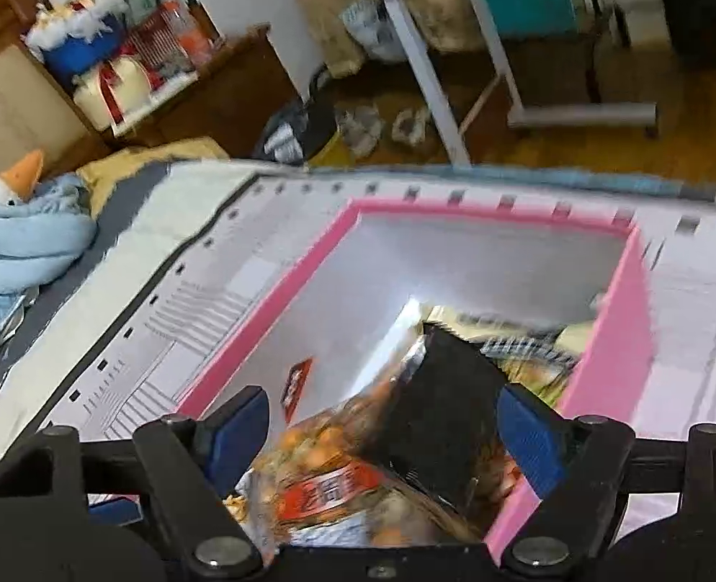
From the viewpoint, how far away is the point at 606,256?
26.6 centimetres

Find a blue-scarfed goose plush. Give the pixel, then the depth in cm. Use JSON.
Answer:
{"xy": [8, 237], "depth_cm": 78.7}

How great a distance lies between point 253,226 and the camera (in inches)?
25.30

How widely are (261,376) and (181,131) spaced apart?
0.936 m

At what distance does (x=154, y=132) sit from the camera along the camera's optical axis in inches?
42.24

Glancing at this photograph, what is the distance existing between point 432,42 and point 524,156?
507 mm

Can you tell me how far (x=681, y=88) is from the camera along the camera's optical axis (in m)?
1.134

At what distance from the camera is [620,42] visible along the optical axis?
1.383 m

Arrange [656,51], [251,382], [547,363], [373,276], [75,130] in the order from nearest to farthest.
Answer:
[547,363]
[251,382]
[373,276]
[75,130]
[656,51]

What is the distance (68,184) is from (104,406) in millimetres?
593

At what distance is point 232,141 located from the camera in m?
1.213

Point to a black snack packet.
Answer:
[447, 424]

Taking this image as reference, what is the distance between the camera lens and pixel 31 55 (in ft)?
3.334

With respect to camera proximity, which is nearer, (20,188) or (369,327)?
(369,327)

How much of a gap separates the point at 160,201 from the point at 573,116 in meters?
0.949

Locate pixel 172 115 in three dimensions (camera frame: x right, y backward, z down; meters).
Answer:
(-0.412, -1.093, -0.383)

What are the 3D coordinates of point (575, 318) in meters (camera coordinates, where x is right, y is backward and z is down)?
(0.140, -0.327, 0.019)

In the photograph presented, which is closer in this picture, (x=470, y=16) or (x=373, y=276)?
(x=373, y=276)

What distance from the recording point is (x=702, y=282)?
30.7cm
